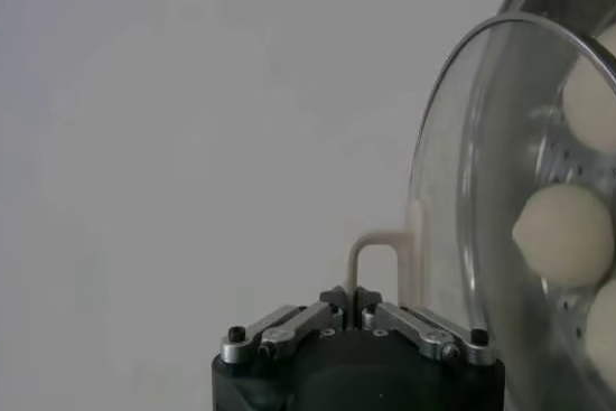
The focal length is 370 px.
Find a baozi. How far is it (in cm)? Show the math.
Pixel: (563, 235)
Endpoints: (522, 210), (612, 259)
Apparent size = √((612 − 522)² + (259 − 210)²) = 102 px
Actual size ≈ 6.6 cm
Depth = focal length × actual size / apparent size = 370 × 6.6 / 102 = 23.9 cm
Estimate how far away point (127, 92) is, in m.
0.495
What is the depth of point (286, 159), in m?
0.494
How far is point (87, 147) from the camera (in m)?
0.492
